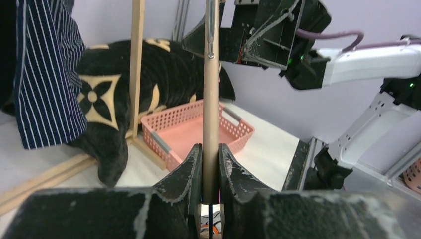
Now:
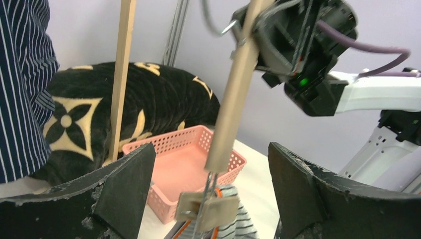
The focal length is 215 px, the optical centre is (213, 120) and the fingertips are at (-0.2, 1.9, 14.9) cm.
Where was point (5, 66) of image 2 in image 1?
[52, 50]
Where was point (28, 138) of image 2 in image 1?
[72, 108]
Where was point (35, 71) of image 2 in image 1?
[68, 53]
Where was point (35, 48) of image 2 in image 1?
[66, 32]
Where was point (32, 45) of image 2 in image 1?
[64, 30]
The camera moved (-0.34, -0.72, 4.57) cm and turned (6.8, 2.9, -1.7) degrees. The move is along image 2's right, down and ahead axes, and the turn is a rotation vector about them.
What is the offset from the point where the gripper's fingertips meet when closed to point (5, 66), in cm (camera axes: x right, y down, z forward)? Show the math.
Match in image 1: (52, 50)
Lens distortion: small
With the camera's turn undone = (52, 50) rotated by (-6.8, -2.9, 1.7) degrees = (42, 70)
Shift in x = 42 − 5 = 37 px
Pixels from centre = 42 − 213 = -171 px
Depth = (focal length × move right − pixels from centre × move ahead) / shift = (215 × (-0.34) − (-171) × 4.57) / 37 = (-73.1 − (-781.47)) / 37 = 708.37 / 37 = 19.1 cm
Right of the camera ≈ -18.7 cm
Down from the camera ≈ -4.8 cm
From the fingertips = (right, down, depth) − fingertips = (-18.7, -4.8, 19.1) − (-0.2, 1.9, 14.9) = (-18.5, -6.7, 4.2) cm
Between the fingers? no
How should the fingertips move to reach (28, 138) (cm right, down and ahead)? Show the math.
Match in image 1: (72, 108)
Lens distortion: small
With the camera's turn undone = (72, 108) rotated by (-6.8, -2.9, 1.7) degrees = (56, 129)
Shift in x = 56 − 28 = 28 px
Pixels from centre = 56 − 213 = -157 px
Depth = (focal length × move right − pixels from centre × move ahead) / shift = (215 × (-0.34) − (-157) × 4.57) / 28 = (-73.1 − (-717.49)) / 28 = 644.39 / 28 = 23.0 cm
Right of the camera ≈ -20.2 cm
Down from the camera ≈ 1.9 cm
From the fingertips = (right, down, depth) − fingertips = (-20.2, 1.9, 23.0) − (-0.2, 1.9, 14.9) = (-20.0, 0.0, 8.1) cm
Between the fingers? no
